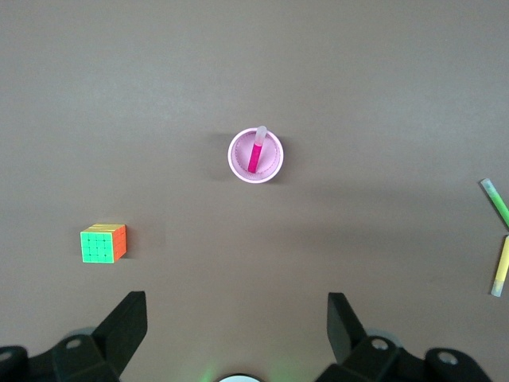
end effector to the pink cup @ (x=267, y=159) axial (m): 0.425
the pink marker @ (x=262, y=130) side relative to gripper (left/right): right
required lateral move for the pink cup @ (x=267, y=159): right
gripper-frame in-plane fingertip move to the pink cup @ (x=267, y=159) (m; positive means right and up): (0.030, 0.091)
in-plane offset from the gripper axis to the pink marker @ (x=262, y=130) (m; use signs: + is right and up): (0.019, 0.133)
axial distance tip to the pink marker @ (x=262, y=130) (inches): 13.1
